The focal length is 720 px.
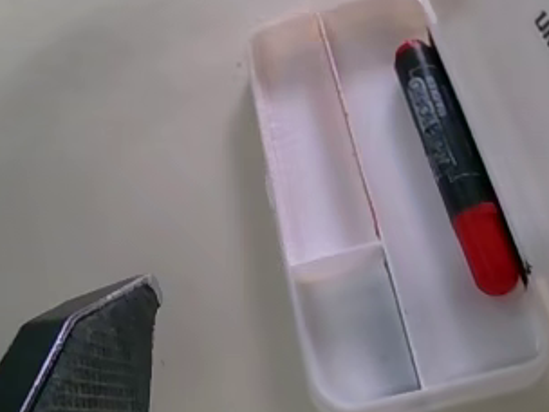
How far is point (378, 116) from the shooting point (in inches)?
12.13

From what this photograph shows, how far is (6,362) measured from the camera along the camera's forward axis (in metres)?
0.074

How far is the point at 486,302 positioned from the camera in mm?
253

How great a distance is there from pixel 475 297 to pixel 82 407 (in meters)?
0.203

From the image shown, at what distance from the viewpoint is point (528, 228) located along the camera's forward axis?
0.254 metres

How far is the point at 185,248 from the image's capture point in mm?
288

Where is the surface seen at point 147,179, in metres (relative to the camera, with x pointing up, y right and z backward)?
(0.011, -0.054, -0.310)

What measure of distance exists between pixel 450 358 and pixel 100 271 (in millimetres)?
141

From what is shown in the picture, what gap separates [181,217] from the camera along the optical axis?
0.296 meters

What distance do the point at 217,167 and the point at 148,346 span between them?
0.682 feet

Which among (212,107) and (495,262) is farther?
(212,107)

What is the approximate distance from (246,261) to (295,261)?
0.066ft

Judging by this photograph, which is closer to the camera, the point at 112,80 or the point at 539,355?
the point at 539,355

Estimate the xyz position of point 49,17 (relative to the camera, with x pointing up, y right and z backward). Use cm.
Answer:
(9.7, -11.5, -38.2)

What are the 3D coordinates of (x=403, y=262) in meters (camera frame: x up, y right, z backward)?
(-0.022, 0.049, -0.268)

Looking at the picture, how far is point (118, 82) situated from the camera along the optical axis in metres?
0.346

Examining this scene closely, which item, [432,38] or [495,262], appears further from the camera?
[432,38]

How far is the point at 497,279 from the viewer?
0.249m

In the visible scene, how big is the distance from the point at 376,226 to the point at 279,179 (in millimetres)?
45

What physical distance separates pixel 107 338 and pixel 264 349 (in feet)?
0.581

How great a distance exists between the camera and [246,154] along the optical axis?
12.16 inches
